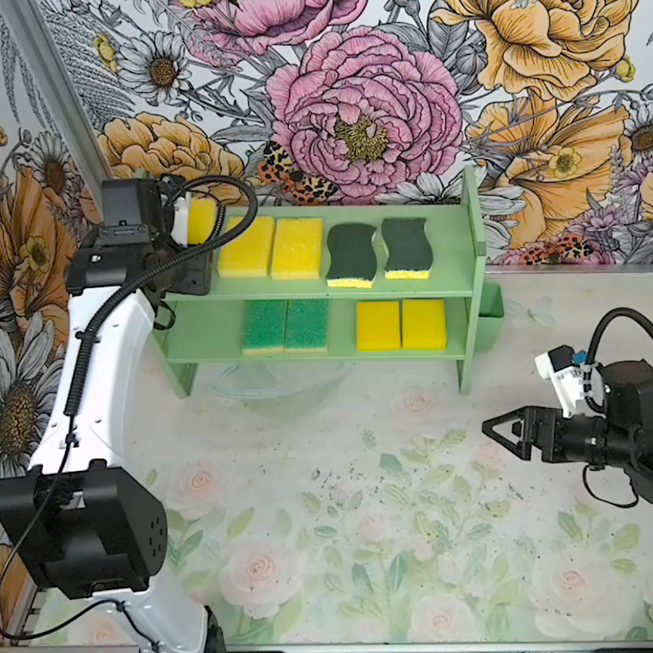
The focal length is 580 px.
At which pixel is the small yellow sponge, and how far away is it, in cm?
(377, 321), 96.0 cm
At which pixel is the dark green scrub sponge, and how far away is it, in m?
(409, 258), 0.846 m
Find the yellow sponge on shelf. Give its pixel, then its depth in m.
(423, 321), 0.962 m
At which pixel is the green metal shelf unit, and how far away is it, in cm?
(300, 285), 83.4 cm
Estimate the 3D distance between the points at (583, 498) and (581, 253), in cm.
56.7
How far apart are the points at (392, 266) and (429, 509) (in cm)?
38.3
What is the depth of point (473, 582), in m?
0.838
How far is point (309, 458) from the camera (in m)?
0.962
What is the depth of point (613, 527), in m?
0.888
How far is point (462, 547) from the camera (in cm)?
87.2
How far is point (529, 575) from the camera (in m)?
0.844
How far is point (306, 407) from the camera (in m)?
1.036
